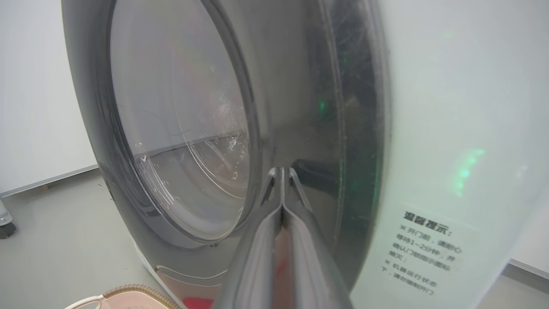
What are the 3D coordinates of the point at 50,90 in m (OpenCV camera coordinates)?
(-0.823, -0.293, 0.735)

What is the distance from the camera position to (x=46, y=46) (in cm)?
70.2

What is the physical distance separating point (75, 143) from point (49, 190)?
0.30 meters

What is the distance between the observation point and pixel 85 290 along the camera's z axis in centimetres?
51.0

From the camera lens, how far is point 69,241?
664 millimetres

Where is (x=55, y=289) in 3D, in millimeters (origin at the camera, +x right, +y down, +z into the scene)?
(-558, 306, 504)

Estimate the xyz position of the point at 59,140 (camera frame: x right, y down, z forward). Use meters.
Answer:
(-0.830, -0.116, 0.784)

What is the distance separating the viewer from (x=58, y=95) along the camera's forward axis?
75.7 cm

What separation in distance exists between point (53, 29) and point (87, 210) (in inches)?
26.82

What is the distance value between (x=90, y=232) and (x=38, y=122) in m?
0.45

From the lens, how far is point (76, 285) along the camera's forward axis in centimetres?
52.1

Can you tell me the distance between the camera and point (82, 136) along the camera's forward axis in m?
0.84

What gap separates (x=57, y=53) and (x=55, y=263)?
0.73 m

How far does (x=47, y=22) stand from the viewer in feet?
2.26

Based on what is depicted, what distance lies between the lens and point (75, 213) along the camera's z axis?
0.81 metres

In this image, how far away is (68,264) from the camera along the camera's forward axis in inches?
22.89
